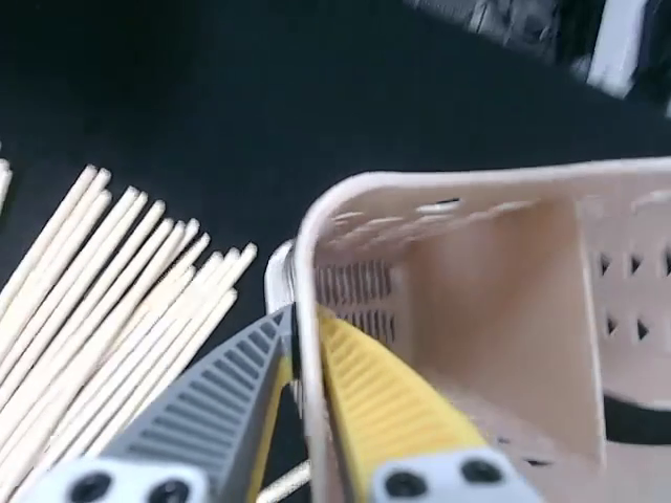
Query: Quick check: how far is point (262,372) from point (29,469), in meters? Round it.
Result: About 0.17 meters
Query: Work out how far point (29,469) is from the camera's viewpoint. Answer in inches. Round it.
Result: About 8 inches
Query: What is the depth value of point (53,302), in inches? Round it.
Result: About 8 inches
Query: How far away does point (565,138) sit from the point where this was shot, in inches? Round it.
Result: About 11 inches
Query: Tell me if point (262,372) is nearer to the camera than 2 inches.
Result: No
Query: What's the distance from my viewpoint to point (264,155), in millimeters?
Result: About 244 millimeters
